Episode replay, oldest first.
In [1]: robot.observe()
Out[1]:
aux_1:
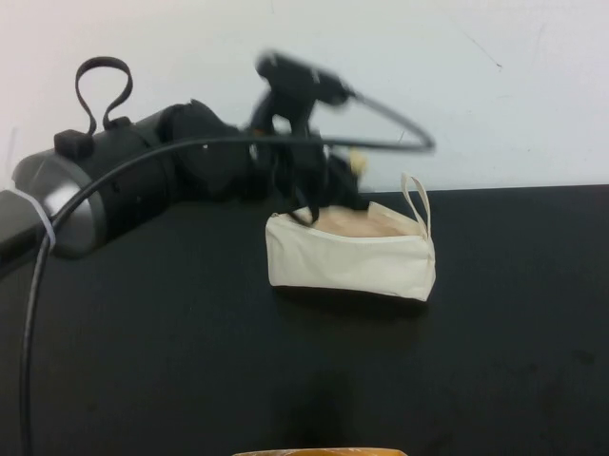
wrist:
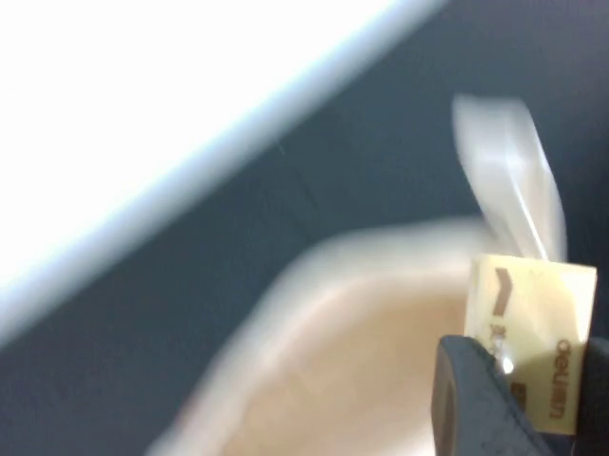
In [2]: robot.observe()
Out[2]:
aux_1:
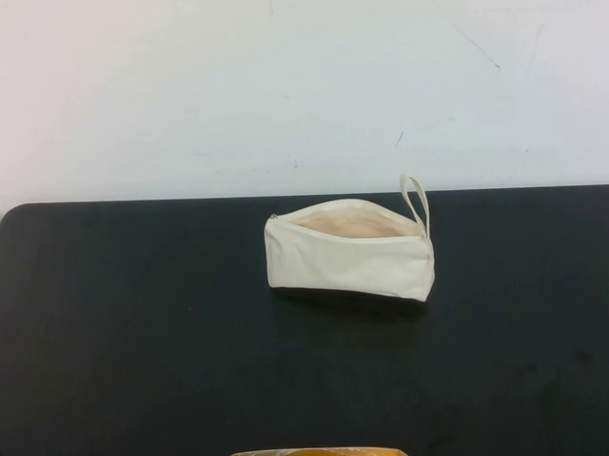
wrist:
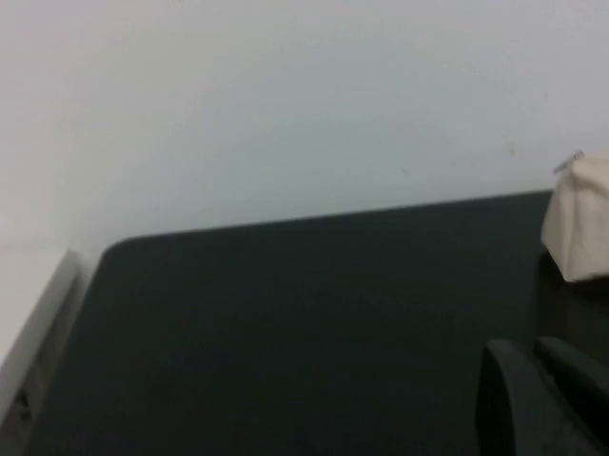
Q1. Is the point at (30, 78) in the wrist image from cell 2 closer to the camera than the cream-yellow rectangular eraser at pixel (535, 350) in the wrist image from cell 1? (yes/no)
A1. No

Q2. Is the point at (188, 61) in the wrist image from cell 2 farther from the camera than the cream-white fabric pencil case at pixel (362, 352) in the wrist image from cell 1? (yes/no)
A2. Yes

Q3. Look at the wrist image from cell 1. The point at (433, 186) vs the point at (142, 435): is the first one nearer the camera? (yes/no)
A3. No

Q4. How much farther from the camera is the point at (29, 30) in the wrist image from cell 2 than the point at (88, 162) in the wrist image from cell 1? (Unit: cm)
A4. 11.8 cm

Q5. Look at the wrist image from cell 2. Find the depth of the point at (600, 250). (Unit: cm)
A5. 45.3 cm

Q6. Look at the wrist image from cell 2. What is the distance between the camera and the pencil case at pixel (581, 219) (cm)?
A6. 45.4 cm

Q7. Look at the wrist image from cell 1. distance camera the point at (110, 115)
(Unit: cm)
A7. 41.5 cm

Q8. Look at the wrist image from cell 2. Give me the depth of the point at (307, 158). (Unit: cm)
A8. 60.9 cm

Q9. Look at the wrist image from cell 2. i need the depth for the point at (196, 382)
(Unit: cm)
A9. 40.9 cm

